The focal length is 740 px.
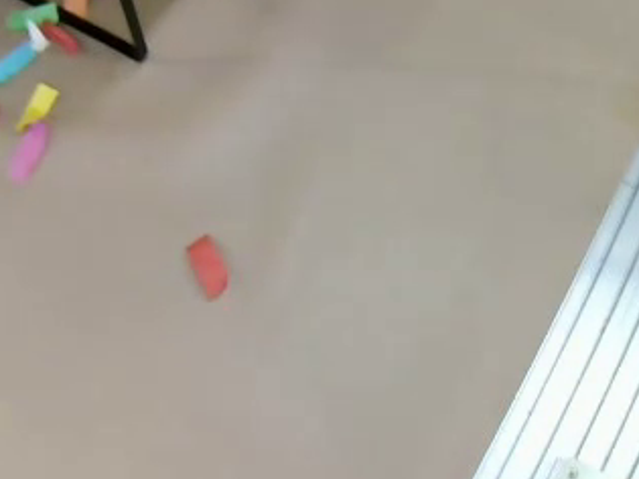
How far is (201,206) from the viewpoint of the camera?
56.5 cm

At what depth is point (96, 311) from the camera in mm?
538

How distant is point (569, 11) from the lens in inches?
24.94

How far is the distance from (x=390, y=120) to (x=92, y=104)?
0.810 ft

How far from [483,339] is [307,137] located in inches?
8.28

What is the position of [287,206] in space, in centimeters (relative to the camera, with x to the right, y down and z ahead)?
(-2.5, -2.6, 56.7)

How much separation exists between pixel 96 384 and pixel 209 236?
14.0 cm

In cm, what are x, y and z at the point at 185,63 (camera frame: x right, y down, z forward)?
(-11.4, -14.7, 60.3)

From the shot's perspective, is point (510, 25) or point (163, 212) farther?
point (510, 25)

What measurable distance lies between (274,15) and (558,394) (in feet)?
1.435

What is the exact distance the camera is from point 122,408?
517 millimetres

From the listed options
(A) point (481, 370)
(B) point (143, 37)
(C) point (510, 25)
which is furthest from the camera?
(C) point (510, 25)

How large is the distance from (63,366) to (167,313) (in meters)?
0.089

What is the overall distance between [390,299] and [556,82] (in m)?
0.245

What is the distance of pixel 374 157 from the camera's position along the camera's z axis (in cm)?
58.2

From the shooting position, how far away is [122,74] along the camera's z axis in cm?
59.9

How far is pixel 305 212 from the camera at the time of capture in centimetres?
56.6

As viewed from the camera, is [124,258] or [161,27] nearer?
[124,258]

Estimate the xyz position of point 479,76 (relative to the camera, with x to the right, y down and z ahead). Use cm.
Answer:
(13.4, -14.0, 60.8)

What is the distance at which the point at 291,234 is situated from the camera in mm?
560

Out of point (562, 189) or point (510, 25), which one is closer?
point (562, 189)

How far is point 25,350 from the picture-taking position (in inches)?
20.77

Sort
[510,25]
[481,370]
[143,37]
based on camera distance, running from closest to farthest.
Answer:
[481,370] < [143,37] < [510,25]
